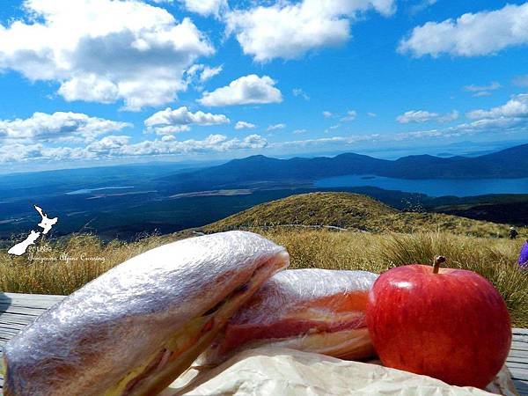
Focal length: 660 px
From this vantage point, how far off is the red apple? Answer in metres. 0.329 meters
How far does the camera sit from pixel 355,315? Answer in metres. 0.372 meters
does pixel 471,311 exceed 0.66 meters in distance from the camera no
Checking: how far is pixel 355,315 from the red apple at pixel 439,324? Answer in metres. 0.056 meters
